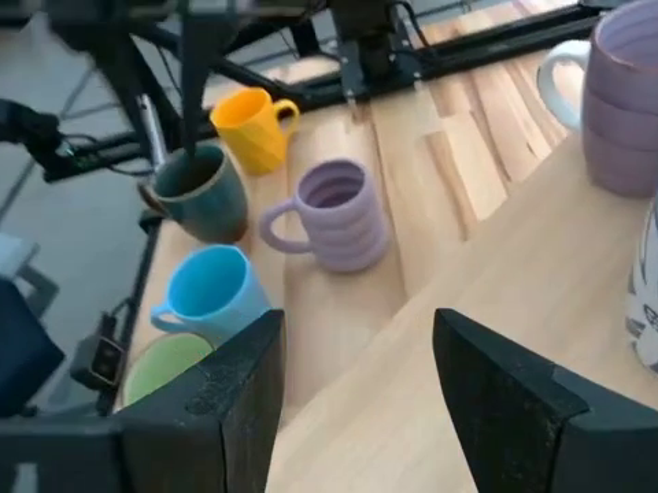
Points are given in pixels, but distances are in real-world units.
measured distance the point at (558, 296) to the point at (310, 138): 19.4 inches
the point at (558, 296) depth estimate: 11.1 inches
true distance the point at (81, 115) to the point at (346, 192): 116.1 inches
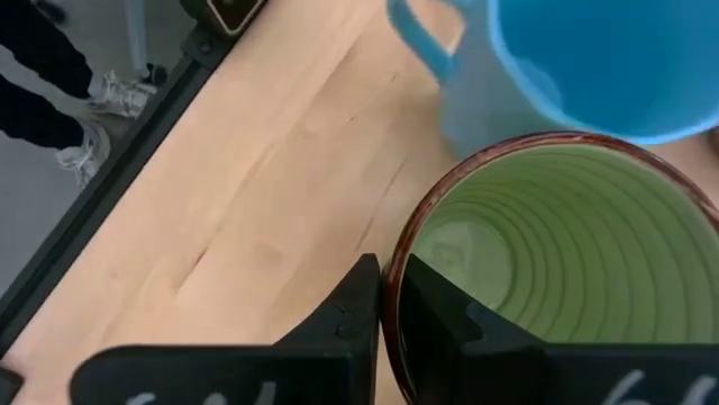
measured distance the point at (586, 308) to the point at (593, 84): 4.2 inches
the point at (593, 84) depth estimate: 6.7 inches
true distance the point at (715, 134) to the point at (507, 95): 6.7 inches
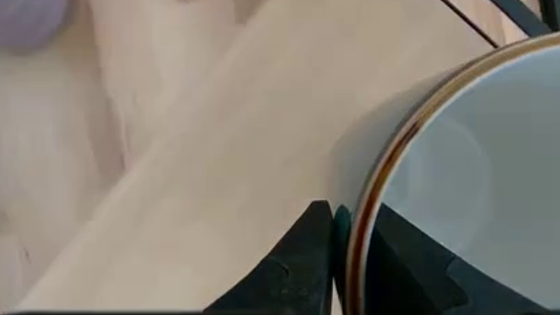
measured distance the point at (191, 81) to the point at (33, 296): 7.9 inches
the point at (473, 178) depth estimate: 6.3 inches
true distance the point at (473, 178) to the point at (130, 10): 12.2 inches
